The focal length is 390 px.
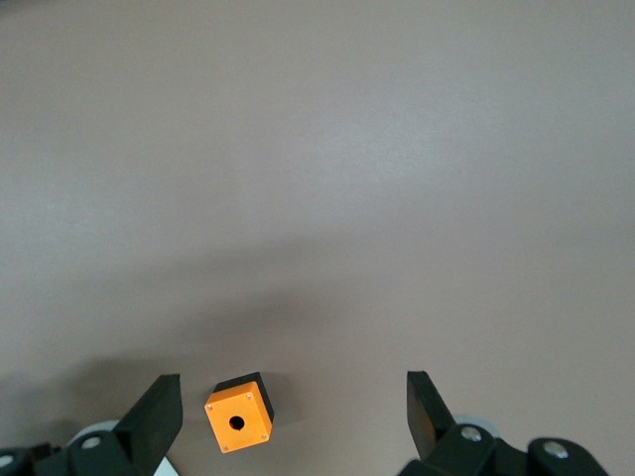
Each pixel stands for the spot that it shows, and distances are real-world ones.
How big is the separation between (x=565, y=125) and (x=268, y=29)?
0.438 metres

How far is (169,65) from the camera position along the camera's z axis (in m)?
0.538

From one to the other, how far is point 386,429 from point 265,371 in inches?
8.38

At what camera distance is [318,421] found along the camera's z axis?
604 mm

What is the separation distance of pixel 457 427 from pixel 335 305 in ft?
1.551

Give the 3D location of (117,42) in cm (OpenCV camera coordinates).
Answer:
(-28.5, -27.8, 53.5)

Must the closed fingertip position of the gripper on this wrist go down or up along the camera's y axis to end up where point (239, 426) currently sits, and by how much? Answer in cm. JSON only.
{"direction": "down", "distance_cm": 20.7}

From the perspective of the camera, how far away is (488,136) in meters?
0.542

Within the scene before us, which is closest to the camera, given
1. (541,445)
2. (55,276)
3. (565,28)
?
(541,445)

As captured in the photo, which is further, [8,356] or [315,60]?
[8,356]

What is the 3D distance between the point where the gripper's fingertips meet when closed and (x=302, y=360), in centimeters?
44.5

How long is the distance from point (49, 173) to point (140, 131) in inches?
5.97

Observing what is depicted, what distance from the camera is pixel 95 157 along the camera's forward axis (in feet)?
1.825

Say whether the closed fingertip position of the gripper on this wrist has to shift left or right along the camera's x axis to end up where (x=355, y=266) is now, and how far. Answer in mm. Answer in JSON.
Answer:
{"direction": "right", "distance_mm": 64}

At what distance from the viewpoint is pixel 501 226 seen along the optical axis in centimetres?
55.8

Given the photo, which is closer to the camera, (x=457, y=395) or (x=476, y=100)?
(x=476, y=100)

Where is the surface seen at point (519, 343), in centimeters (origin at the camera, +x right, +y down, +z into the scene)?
(30.3, 15.8, 58.0)

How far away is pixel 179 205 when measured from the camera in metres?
0.563

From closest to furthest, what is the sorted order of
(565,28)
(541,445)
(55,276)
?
(541,445) < (565,28) < (55,276)

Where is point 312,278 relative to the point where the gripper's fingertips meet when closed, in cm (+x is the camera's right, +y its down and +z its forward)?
(-0.1, -0.2, 41.0)

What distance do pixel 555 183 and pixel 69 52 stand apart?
0.717 m

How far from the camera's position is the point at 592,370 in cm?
58.3

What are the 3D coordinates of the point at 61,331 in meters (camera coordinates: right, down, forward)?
(-0.402, 0.143, 0.591)

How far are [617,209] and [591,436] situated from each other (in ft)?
1.165

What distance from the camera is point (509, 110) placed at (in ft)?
1.763

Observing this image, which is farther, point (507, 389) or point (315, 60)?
point (507, 389)

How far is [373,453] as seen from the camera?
60.9cm
